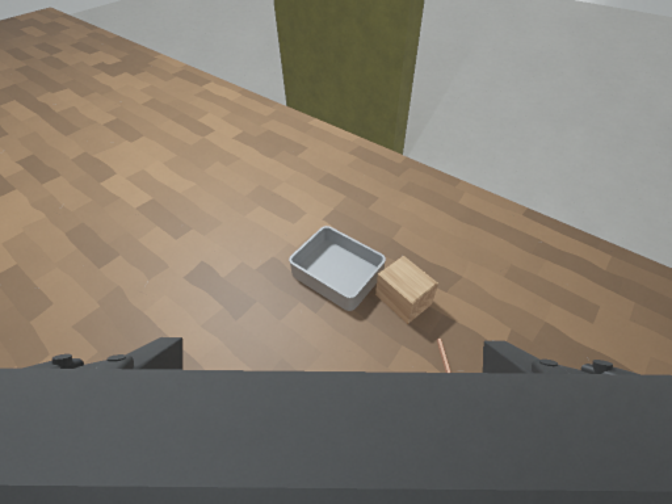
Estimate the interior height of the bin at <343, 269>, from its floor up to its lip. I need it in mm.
Approx. 19 mm
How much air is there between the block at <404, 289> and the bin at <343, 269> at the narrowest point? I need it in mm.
Approx. 7 mm
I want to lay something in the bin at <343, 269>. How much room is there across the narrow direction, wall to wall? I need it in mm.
Approx. 54 mm
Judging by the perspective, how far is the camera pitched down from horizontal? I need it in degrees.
Approx. 49°
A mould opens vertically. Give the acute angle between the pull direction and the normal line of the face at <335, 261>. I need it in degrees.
Approx. 0°
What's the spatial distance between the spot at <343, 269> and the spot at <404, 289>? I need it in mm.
Approx. 75 mm
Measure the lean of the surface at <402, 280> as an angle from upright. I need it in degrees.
Approx. 90°
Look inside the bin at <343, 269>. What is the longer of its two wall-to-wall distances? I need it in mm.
Approx. 70 mm
